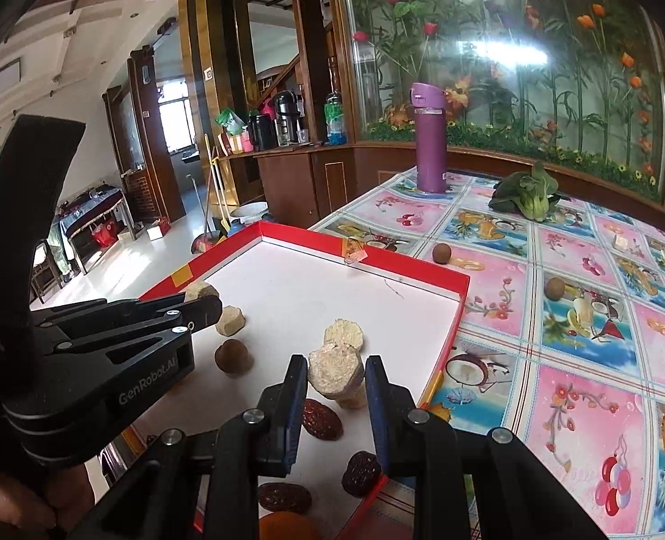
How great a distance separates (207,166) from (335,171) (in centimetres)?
115.3

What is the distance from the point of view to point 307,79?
4.323 ft

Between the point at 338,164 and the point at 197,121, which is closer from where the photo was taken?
the point at 338,164

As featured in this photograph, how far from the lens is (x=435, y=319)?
8.72 inches

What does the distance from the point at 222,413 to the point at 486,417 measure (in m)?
0.17

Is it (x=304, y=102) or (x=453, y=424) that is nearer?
(x=453, y=424)

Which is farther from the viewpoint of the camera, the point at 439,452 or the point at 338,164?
the point at 338,164

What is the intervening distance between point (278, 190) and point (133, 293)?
140.5cm

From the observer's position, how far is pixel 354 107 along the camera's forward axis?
132.2cm

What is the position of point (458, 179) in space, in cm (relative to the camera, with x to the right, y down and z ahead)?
(29.4, -21.9, 58.6)

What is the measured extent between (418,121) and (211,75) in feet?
6.08

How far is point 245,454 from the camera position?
5.9cm

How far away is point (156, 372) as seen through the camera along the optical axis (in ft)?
0.25

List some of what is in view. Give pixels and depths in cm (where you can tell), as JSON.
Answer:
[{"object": "beige hexagonal fruit chunk", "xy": [336, 367], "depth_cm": 11.4}, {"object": "green leafy vegetable", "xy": [525, 195], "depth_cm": 36.9}, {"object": "red-rimmed white tray", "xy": [457, 310]}, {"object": "brown ball", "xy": [234, 356], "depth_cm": 17.7}, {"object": "purple flask", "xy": [428, 139], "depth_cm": 46.9}]

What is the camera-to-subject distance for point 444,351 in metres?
0.17

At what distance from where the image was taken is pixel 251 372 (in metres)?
0.18

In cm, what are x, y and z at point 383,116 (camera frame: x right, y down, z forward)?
(26.7, -82.9, 132.0)

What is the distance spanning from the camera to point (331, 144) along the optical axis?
4.703ft
